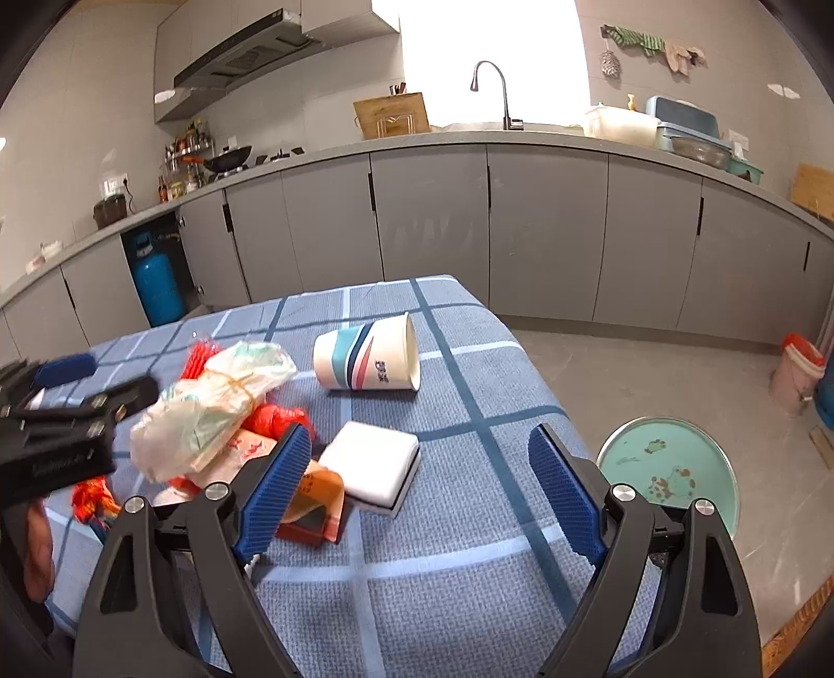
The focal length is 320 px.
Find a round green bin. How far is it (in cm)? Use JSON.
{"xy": [672, 469], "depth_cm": 32.7}
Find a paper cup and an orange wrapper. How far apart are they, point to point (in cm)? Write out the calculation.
Paper cup: at (370, 359), depth ≈ 26.0 cm
Orange wrapper: at (312, 495), depth ≈ 16.4 cm
Gap across the image ≈ 7.7 cm
Depth gap = 26.0 − 16.4 = 9.6 cm
Total distance = √(gap across the image² + depth gap²) = √(7.7² + 9.6²) = 12.3 cm
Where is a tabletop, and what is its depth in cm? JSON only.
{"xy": [469, 521], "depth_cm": 17.5}
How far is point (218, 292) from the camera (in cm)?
162.1
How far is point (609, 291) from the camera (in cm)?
106.0
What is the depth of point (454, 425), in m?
0.249
